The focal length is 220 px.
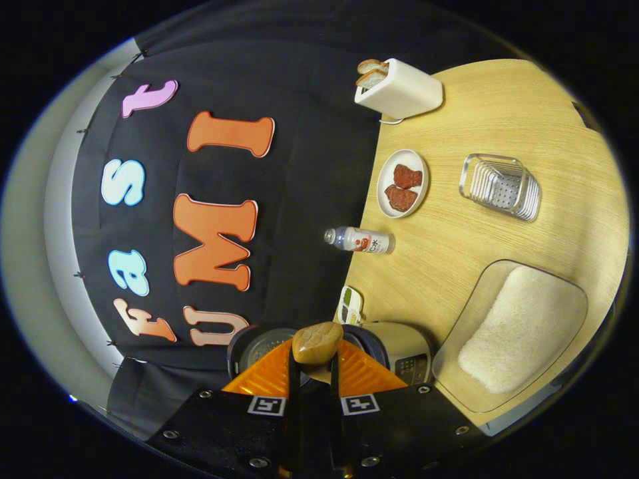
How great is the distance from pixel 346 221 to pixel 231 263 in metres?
0.436

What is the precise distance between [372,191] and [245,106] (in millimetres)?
546

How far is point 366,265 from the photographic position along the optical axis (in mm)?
698

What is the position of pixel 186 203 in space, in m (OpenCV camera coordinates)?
(-0.430, -0.134, 0.590)

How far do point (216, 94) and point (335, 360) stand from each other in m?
0.830

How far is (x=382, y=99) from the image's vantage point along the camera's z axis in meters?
0.412

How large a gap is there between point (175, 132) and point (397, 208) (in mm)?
747

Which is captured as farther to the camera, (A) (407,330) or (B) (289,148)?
(B) (289,148)

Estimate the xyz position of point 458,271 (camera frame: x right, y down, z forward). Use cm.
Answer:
(26.0, 6.5, 33.4)

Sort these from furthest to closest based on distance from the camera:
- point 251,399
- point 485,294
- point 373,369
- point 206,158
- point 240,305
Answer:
point 240,305
point 206,158
point 485,294
point 373,369
point 251,399

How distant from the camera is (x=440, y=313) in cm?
35.4

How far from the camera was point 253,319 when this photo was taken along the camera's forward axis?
0.795m

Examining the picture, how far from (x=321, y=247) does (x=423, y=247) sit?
1.271 ft

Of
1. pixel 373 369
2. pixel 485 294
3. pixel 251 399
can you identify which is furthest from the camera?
pixel 485 294

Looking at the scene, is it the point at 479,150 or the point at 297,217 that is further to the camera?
the point at 297,217

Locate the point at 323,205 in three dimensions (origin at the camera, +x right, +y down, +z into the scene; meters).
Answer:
(0.015, -0.131, 0.714)

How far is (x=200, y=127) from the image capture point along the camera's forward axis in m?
0.525

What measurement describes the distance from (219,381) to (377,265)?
38.99 inches

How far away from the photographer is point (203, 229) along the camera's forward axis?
2.068ft

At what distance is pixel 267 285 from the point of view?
2.478 ft

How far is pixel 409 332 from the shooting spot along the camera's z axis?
1.063ft

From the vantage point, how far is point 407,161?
50.4 cm

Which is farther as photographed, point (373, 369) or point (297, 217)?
point (297, 217)
